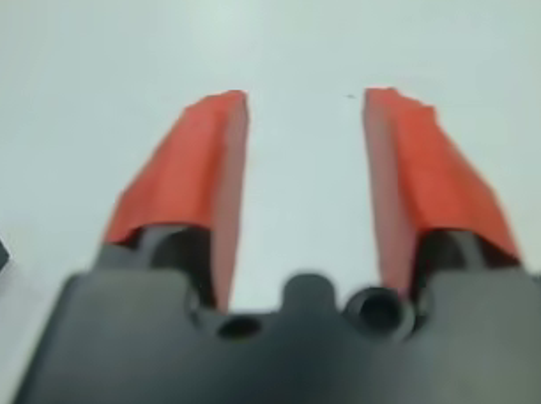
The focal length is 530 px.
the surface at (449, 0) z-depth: 13.7 inches
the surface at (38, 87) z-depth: 12.5 inches
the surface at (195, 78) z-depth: 12.0 inches
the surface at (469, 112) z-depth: 9.6 inches
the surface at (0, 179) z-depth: 9.9 inches
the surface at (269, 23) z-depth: 13.9 inches
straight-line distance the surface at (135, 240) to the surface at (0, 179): 8.1 inches
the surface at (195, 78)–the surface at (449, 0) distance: 7.3 inches
